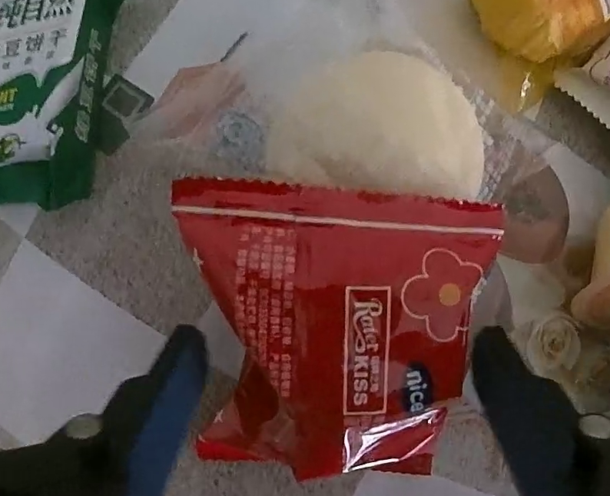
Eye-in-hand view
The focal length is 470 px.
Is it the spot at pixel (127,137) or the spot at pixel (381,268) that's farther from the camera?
the spot at pixel (127,137)
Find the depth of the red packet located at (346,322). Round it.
10 centimetres
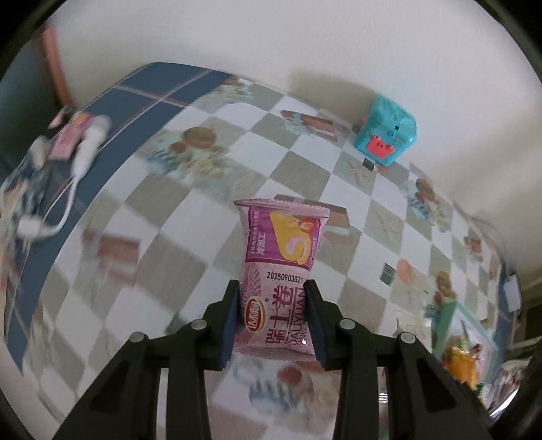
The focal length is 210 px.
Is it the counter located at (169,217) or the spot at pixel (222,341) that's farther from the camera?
the counter located at (169,217)
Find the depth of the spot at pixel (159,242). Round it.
19 centimetres
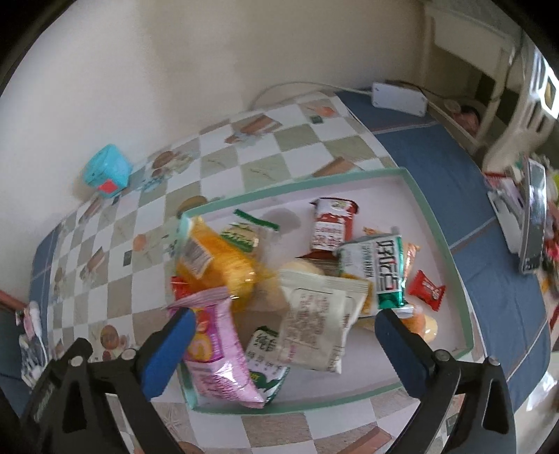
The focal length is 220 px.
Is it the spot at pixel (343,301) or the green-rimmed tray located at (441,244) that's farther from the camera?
the green-rimmed tray located at (441,244)
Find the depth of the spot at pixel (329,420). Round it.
16 centimetres
